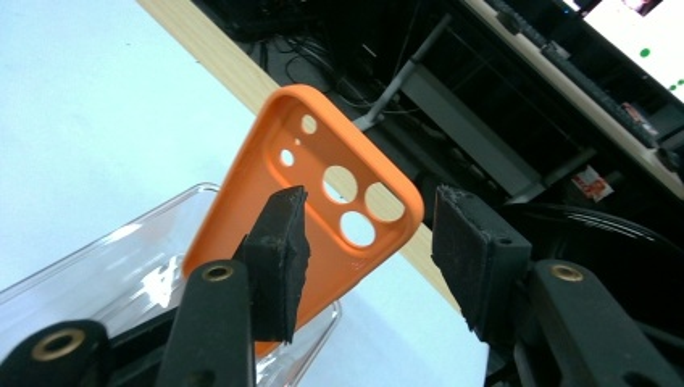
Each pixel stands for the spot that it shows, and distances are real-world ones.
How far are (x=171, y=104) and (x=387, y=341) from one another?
0.268 metres

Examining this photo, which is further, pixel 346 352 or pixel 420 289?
pixel 420 289

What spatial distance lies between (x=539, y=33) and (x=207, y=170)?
1.442 m

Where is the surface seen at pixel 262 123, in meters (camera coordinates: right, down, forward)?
(-0.028, -0.025, 0.126)

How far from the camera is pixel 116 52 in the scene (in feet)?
1.003

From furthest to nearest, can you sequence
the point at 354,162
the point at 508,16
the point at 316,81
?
1. the point at 316,81
2. the point at 508,16
3. the point at 354,162

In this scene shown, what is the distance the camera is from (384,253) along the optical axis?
5.03 inches

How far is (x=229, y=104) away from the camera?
342mm

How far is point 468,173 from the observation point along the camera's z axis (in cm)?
196.4

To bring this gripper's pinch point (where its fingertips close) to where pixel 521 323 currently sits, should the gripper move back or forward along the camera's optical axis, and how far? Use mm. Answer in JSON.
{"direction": "back", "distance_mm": 42}

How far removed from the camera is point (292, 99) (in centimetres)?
11.5

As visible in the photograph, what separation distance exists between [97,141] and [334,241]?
0.676 ft

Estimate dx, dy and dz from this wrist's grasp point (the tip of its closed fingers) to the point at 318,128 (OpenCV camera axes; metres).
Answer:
(-0.017, -0.029, 0.007)

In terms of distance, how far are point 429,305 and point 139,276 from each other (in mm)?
237

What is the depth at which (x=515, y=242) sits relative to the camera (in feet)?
0.237

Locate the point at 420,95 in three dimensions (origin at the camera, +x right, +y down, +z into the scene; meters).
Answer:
(0.354, -0.436, 1.571)

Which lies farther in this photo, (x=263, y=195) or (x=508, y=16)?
(x=508, y=16)

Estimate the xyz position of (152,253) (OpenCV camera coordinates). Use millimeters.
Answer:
(-108, 35, 199)

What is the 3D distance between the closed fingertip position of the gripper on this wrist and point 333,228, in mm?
35

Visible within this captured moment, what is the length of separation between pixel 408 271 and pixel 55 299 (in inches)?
10.40

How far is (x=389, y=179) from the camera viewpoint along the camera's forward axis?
10.3 cm

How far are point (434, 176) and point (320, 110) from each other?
0.863 meters

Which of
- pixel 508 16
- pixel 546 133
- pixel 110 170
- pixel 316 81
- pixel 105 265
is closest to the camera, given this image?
pixel 105 265

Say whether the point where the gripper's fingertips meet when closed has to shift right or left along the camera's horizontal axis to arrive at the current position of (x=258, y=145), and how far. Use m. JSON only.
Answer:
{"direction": "left", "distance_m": 0.043}

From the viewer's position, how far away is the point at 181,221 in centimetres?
18.2

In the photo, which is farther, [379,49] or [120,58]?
[379,49]

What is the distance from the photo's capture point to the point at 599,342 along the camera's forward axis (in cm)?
5.1
